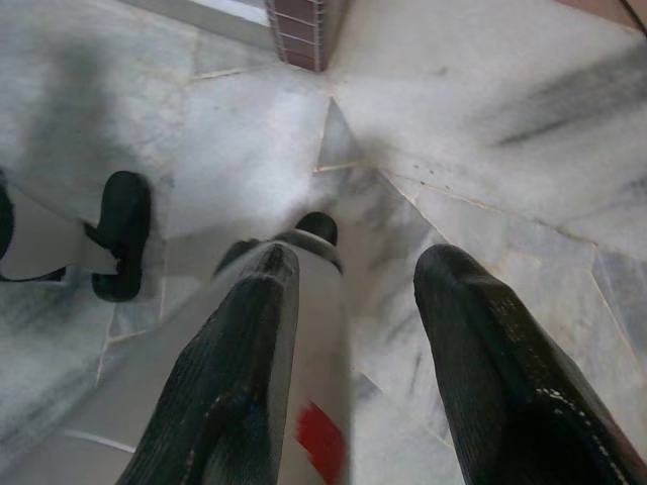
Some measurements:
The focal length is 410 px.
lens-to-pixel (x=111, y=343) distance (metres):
0.646
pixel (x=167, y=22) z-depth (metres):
0.606
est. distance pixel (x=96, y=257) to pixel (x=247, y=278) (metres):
0.542
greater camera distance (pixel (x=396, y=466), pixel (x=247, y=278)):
pixel (x=396, y=466)
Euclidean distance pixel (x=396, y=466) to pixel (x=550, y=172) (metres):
0.528
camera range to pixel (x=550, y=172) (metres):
0.626
